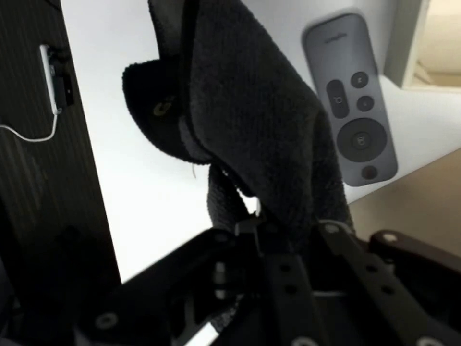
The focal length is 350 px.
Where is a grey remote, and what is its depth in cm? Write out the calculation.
Position in the image: (336, 40)
Edge pixels: (331, 20), (371, 183)
Size in pixels = √((371 - 331)² + (183 - 20)²) = 168 px
Real size ≈ 13.8 cm
Distance from the camera = focal length × real size / size in pixels = 350 × 13.8 / 168 = 28.8 cm
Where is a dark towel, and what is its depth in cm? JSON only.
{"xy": [225, 107], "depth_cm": 14.9}
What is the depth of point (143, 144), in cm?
35.0
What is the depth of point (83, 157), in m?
1.316
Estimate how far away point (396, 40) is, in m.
0.245
